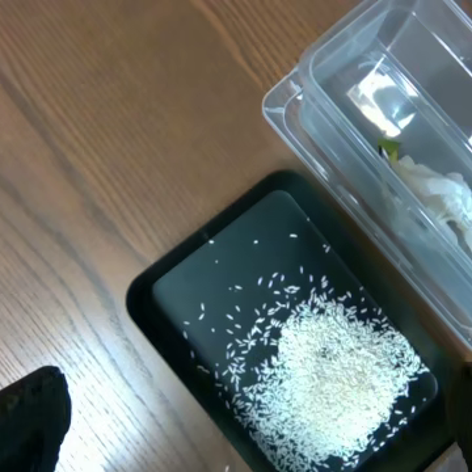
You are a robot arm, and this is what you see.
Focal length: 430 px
Is the black tray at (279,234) sitting left or right of the fingertips?
Answer: right
How much approach distance remains between the fingertips and the black tray in millimetres?
Answer: 290
